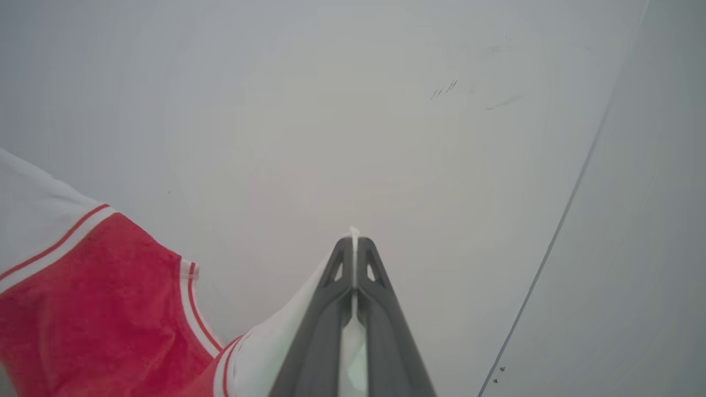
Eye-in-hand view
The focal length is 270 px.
The surface at (83, 318) and the surface at (161, 341) sit about 2.6 in from each other.
The surface at (146, 295) and the surface at (164, 368) sit about 2.6 in from each other.
The surface at (164, 368) has a depth from the camera of 9.0 in.
The surface at (108, 363) and the surface at (129, 318) sit about 1.5 in from each other.
Relative to the camera, the surface at (146, 295) sits at a depth of 9.6 in.
The camera depth at the surface at (83, 318) is 8.8 in.
